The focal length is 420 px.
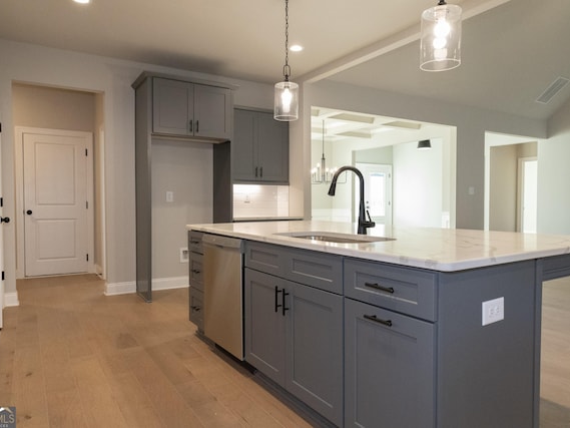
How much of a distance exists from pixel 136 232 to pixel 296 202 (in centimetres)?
210

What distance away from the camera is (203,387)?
2.42 meters

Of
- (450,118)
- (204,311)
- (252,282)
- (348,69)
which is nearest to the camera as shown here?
(252,282)

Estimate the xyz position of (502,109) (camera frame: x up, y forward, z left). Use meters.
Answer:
(1.86, 7.56, -3.87)

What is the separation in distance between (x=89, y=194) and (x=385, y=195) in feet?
25.4

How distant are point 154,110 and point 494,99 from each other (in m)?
5.66

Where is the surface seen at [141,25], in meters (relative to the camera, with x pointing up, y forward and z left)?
(1.77, 3.89, 1.35)

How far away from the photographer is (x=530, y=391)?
69.5 inches

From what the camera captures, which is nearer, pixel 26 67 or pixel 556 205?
pixel 26 67

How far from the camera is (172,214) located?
5.14 meters

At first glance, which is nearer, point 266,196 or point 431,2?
point 431,2

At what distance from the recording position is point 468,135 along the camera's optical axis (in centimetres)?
724

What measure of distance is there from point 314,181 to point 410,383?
892 cm

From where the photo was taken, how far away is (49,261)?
19.1 feet

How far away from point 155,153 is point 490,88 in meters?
5.28

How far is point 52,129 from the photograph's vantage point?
19.1 ft

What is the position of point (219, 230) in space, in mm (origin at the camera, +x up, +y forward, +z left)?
(-111, 2884, 453)

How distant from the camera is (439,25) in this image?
229 centimetres

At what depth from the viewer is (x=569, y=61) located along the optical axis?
6.70 meters

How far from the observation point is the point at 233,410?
2163mm

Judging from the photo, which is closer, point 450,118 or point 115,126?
point 115,126

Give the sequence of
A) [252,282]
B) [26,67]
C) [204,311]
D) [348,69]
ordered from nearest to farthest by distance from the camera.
[252,282] < [204,311] < [26,67] < [348,69]

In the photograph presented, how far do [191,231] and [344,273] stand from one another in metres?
1.84
